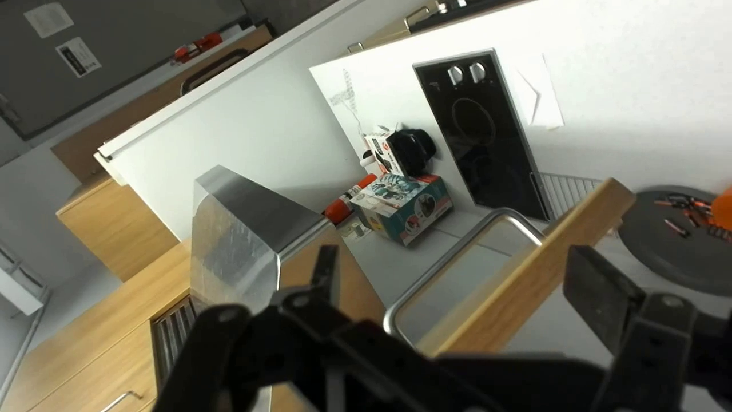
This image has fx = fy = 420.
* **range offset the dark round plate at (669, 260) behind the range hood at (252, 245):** 0.27 meters
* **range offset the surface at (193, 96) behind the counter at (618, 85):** 0.85 meters
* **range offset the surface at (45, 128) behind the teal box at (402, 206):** 1.90 meters
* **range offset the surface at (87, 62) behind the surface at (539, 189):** 2.27 meters
